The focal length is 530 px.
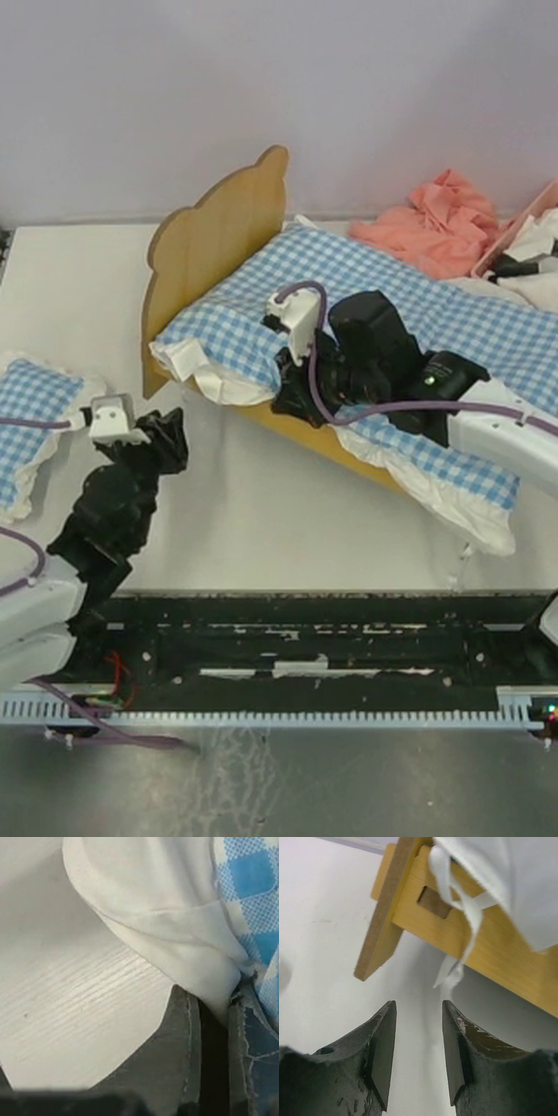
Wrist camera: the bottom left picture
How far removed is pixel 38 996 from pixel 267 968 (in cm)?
27.9

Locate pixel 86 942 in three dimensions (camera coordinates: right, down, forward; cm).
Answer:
(-3.5, -2.4, 37.8)

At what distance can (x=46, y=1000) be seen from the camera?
38.6 centimetres

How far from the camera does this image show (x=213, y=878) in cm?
12.8

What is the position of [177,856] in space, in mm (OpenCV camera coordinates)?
(9, -29, 126)

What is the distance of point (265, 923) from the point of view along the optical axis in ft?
0.408

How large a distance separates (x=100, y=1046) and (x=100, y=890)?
25.4 cm

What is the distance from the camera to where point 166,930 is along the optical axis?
12.7 centimetres

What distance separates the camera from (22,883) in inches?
15.51

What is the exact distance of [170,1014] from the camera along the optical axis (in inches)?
4.47

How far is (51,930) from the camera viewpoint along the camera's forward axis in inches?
15.20

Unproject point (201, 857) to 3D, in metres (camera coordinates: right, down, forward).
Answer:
(0.015, -0.029, 0.128)

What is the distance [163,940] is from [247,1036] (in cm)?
3.8

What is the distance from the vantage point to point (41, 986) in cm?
38.7

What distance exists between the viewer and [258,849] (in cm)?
12.0

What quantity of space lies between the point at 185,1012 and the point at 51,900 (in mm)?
285
